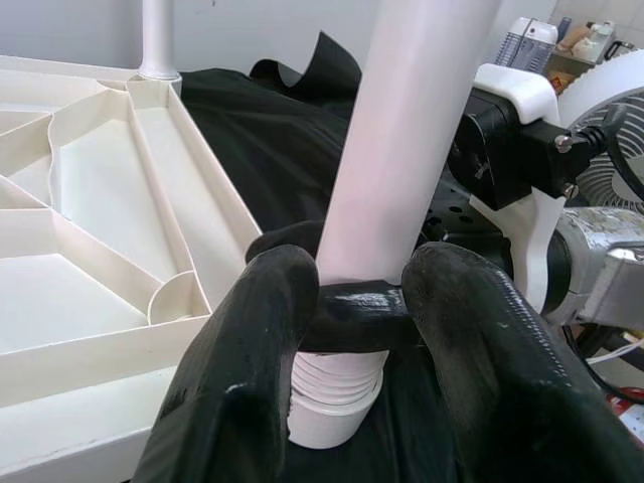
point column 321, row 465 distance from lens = 0.19 metres
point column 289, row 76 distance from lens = 0.59 metres
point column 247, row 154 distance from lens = 0.41 metres
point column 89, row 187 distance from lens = 0.28 metres
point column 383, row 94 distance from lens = 0.13 metres
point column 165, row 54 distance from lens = 0.38 metres
